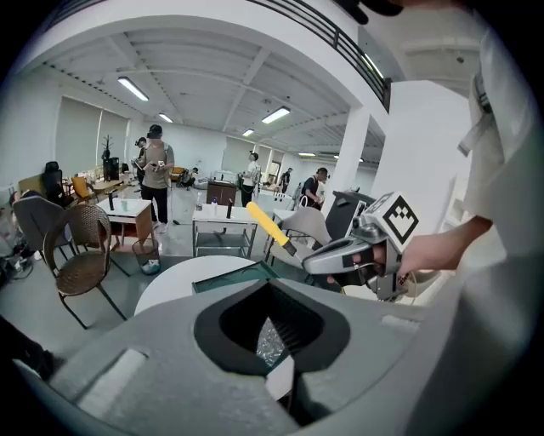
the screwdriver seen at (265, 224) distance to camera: 0.21m.
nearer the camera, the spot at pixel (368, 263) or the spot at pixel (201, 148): The spot at pixel (368, 263).
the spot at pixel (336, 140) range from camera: 3.62m.
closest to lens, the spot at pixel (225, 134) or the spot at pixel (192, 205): The spot at pixel (192, 205).
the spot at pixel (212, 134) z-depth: 4.46m.
